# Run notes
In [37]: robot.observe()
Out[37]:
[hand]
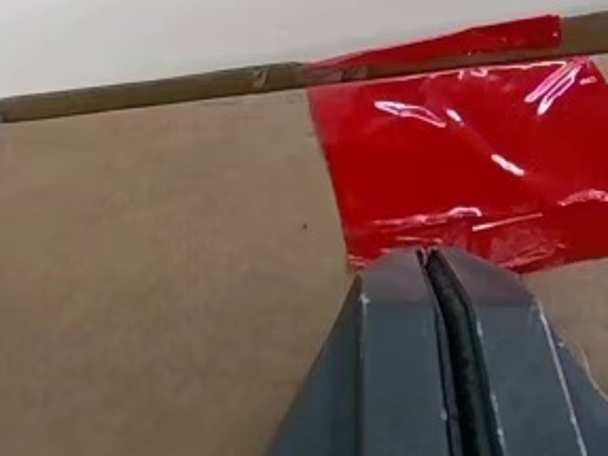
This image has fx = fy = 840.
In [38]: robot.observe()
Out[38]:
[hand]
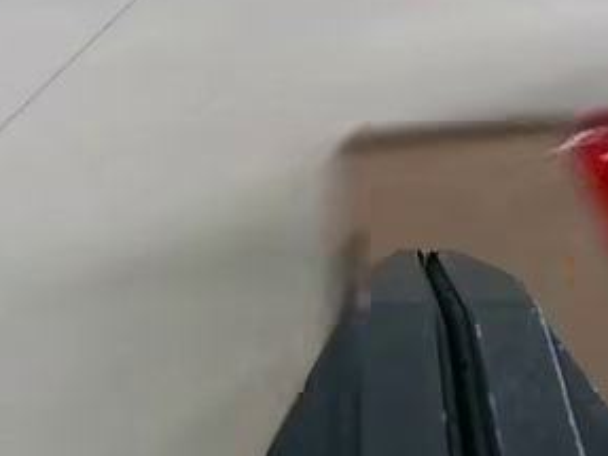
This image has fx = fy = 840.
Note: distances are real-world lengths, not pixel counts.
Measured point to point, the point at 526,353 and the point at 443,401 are 1 cm apart.
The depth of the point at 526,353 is 7 cm.
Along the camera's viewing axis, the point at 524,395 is 6 cm out.
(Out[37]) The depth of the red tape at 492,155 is 12 cm.
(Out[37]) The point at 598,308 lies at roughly 10 cm from the camera.
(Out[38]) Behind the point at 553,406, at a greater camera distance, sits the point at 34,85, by 27 cm.
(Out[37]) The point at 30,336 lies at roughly 11 cm from the camera.
